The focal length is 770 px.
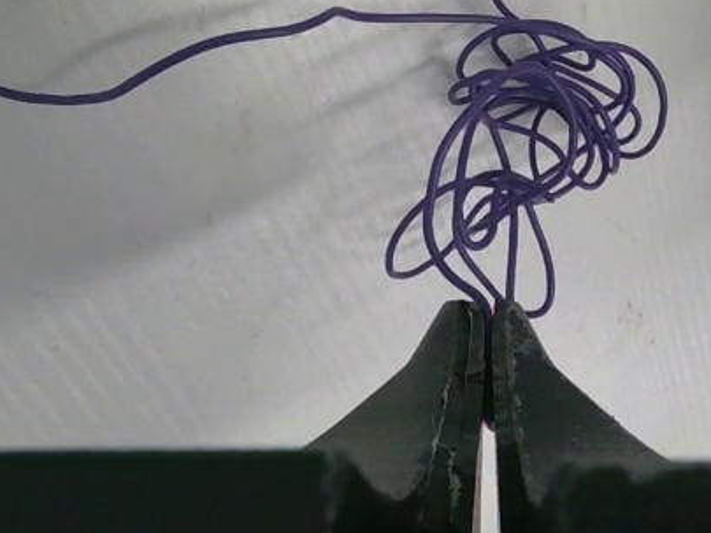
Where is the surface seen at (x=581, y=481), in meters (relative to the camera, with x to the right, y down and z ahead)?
(0.010, 0.009, 0.032)

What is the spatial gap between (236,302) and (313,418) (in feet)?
0.144

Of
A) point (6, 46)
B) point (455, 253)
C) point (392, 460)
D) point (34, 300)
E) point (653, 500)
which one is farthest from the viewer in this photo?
point (455, 253)

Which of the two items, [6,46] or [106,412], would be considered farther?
[106,412]

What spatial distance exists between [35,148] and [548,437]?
145mm

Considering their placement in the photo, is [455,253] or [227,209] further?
[455,253]

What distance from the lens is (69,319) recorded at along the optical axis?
19.9cm

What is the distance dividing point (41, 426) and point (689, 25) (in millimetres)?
211

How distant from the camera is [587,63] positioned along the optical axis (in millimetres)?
202

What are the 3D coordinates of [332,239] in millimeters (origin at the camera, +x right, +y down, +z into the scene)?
(-6, -7, 210)

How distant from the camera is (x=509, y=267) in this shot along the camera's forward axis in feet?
0.738

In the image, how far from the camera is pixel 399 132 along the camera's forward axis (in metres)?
0.204

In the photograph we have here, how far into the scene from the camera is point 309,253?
0.689ft

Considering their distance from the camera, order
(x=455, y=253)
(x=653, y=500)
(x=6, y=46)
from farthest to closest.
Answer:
1. (x=455, y=253)
2. (x=6, y=46)
3. (x=653, y=500)

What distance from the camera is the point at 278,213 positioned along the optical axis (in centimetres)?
20.3

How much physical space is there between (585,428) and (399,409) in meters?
0.022

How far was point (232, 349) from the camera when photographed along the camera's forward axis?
0.701ft

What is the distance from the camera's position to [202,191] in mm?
196

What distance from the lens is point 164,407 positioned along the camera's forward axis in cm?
21.5

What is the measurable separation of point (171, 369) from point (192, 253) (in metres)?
0.032

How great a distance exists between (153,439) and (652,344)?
0.533 feet

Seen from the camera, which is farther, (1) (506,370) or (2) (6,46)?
(2) (6,46)

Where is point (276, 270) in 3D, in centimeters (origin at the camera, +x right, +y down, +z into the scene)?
(-2.0, 0.1, 20.9)
